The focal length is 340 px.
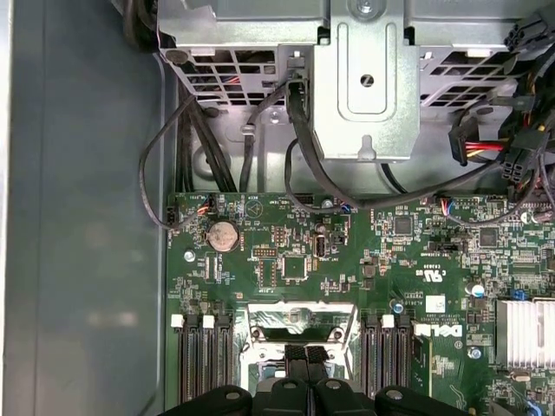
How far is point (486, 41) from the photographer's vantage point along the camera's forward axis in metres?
0.16

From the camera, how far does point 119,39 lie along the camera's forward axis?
0.17 m

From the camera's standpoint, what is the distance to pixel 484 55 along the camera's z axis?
161mm

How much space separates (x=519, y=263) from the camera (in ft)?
0.76

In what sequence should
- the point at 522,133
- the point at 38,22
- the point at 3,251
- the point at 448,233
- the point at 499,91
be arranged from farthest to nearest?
the point at 448,233 → the point at 499,91 → the point at 522,133 → the point at 38,22 → the point at 3,251

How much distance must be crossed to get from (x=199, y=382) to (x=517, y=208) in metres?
0.24

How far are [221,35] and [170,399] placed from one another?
0.754 feet

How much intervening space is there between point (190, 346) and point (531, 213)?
25.0cm

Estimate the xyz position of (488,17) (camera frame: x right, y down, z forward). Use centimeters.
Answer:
(9.7, -8.9, 15.5)

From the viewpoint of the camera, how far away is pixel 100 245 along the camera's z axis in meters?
0.16

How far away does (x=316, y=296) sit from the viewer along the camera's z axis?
0.23 m

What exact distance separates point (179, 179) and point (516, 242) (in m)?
0.24

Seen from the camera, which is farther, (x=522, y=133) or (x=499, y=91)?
(x=499, y=91)

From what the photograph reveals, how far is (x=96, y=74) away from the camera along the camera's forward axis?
0.499ft

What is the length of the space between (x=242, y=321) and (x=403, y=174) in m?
0.15

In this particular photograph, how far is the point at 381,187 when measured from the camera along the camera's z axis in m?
0.25

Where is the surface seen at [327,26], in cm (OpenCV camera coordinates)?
(2.3, -8.7, 15.8)

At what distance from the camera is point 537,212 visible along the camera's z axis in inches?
9.03

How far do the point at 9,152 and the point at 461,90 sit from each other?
23.1 cm

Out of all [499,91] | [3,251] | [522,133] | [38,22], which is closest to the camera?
[3,251]

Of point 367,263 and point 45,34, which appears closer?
point 45,34

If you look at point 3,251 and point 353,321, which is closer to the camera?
point 3,251

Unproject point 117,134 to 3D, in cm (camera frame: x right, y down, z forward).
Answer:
(-8.1, -4.0, 17.3)
